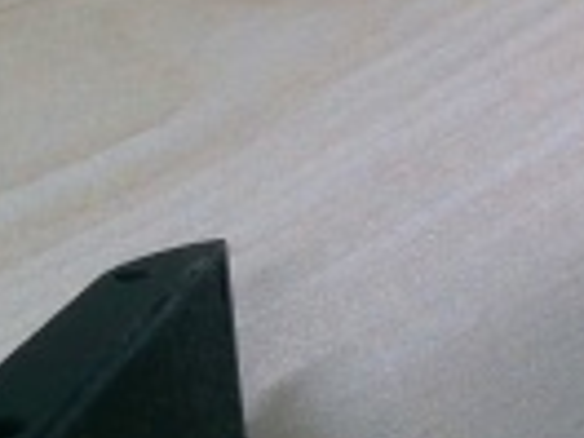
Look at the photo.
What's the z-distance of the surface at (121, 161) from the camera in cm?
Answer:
The camera is 13.0 centimeters from the surface at (121, 161).
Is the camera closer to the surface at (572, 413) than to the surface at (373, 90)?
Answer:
yes
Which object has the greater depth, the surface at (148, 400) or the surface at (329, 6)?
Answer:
The surface at (329, 6) is further.
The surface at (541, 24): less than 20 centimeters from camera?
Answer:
yes
